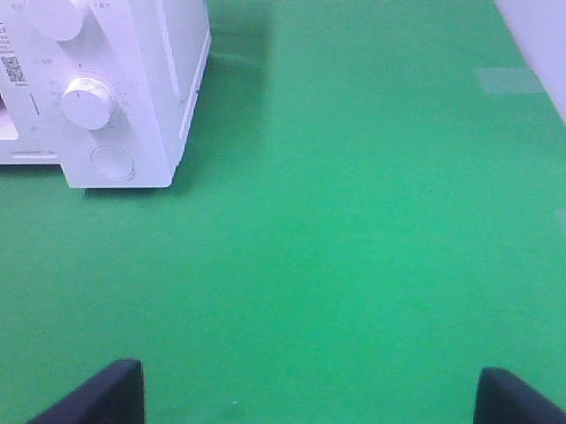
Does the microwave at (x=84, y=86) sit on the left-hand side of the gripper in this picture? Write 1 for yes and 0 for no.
1
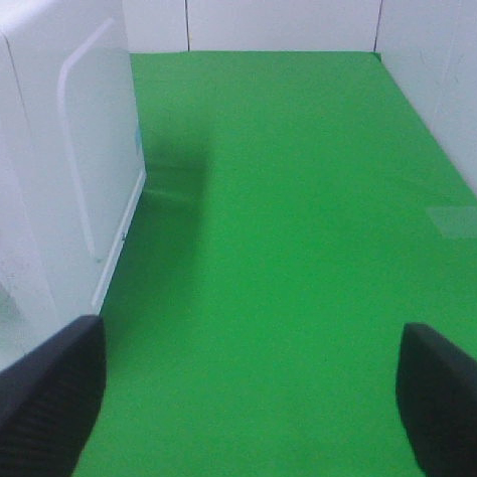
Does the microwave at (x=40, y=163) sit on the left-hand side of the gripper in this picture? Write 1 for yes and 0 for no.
1
